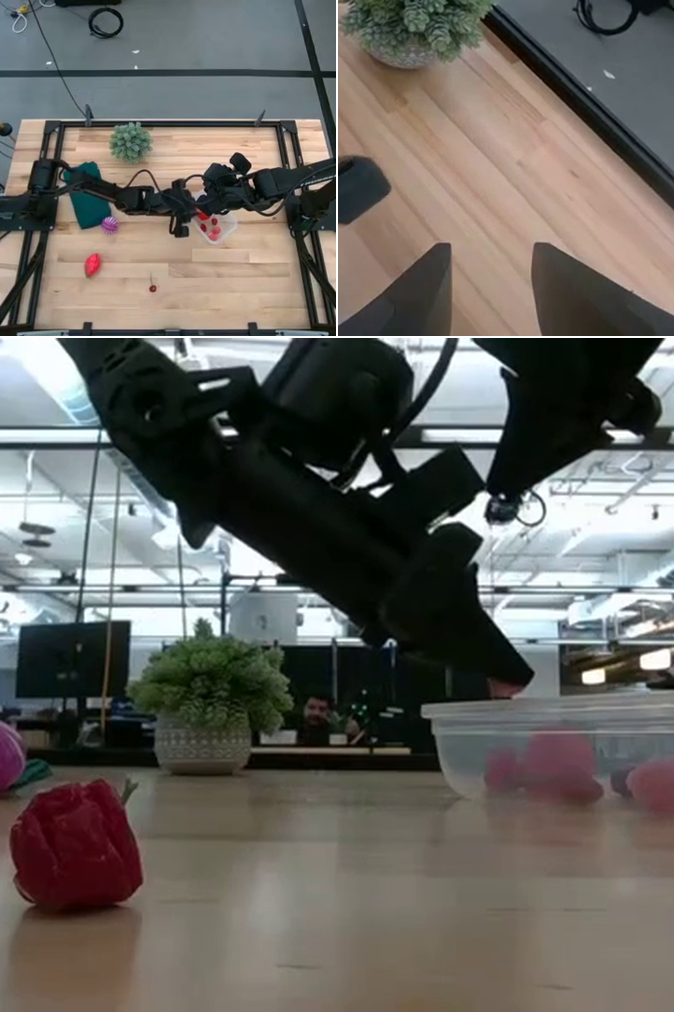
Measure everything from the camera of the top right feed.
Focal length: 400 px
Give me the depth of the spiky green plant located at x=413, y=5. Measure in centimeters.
Looks like 32 cm.
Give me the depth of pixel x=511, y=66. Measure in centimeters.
Looks like 48 cm.
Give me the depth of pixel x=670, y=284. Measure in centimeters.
Looks like 39 cm.
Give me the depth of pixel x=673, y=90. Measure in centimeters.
Looks like 203 cm.
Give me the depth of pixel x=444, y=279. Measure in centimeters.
Looks like 8 cm.
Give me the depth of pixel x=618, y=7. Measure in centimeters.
Looks like 224 cm.
